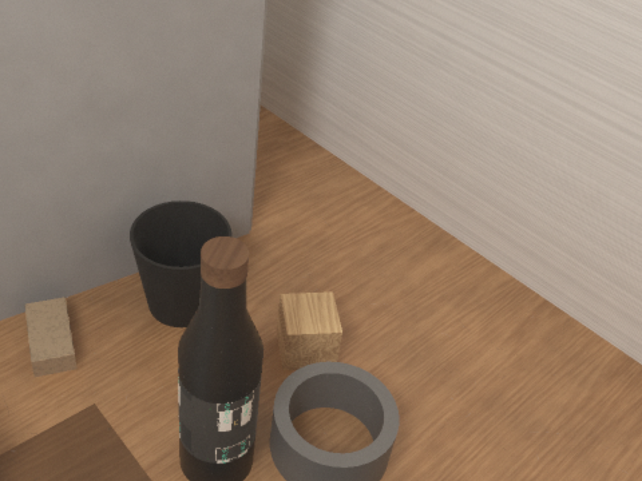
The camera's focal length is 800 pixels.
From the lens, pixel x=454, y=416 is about 71.2 centimeters away.
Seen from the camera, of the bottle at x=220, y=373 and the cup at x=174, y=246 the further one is the cup.
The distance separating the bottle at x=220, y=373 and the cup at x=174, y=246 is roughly 25.7 centimeters.
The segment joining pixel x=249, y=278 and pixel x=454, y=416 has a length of 23.9 centimeters.
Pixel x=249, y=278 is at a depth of 80.7 centimeters.
